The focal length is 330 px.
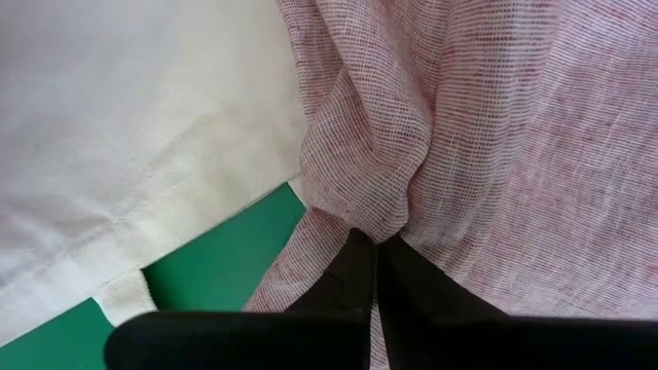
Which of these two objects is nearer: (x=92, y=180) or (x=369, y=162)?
(x=369, y=162)

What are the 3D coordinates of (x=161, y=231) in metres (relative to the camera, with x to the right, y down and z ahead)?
(-0.080, 0.020, 0.156)

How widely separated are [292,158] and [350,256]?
71 millimetres

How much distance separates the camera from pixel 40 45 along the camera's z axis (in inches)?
5.88

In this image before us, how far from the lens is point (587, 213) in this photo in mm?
130

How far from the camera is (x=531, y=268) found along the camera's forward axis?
13.4 cm

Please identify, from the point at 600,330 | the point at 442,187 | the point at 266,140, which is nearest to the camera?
the point at 600,330

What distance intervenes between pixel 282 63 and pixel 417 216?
0.083m

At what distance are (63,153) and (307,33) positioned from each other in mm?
130

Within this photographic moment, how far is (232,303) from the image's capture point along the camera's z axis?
165mm

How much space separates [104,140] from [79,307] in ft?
0.303

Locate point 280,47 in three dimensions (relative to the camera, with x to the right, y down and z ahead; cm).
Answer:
(-2.1, -5.8, 13.7)

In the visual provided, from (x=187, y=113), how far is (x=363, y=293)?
0.120 meters

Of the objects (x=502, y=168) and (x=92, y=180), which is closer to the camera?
(x=502, y=168)

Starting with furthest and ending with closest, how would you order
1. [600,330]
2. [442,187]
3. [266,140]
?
[266,140]
[442,187]
[600,330]

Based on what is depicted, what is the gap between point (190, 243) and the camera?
0.161m

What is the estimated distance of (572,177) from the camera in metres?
0.130

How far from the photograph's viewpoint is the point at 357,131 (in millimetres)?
111

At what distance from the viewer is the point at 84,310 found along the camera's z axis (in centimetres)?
17.4

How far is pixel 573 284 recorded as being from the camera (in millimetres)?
132

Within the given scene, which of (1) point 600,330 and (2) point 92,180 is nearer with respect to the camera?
(1) point 600,330

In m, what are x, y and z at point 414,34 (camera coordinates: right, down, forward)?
(0.028, -0.052, 0.113)

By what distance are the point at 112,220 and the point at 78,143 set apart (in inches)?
1.55
